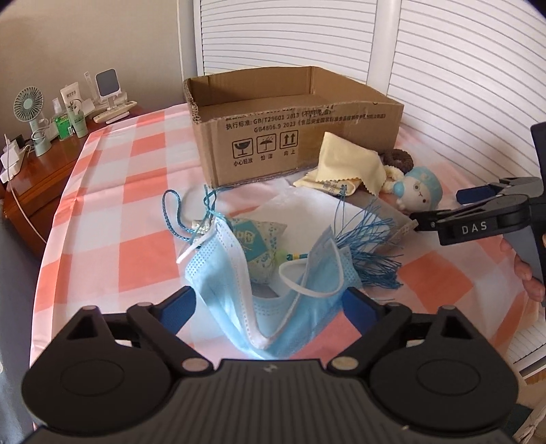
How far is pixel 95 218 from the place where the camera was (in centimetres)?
23.0

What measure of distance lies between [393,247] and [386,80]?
1.350ft

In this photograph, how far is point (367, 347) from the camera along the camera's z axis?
6.6 cm

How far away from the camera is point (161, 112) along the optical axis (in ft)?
1.41

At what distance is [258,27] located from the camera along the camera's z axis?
0.59 metres

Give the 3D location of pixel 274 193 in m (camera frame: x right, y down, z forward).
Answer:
(0.005, -0.037, 0.259)

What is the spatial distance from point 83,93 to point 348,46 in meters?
0.88

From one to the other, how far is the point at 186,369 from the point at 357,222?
0.17m

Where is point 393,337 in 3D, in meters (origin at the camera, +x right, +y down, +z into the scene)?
(0.040, 0.035, 0.070)

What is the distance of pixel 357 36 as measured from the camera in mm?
429

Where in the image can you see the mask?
(262, 293)

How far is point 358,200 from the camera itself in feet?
0.72

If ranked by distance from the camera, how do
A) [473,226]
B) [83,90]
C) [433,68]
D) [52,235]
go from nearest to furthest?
[473,226] → [52,235] → [433,68] → [83,90]

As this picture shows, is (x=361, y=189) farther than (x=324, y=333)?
Yes

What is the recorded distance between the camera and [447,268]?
18.7cm

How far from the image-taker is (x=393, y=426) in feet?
0.12

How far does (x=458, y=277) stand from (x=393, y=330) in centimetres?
16.6

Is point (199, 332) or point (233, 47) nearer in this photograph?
point (199, 332)
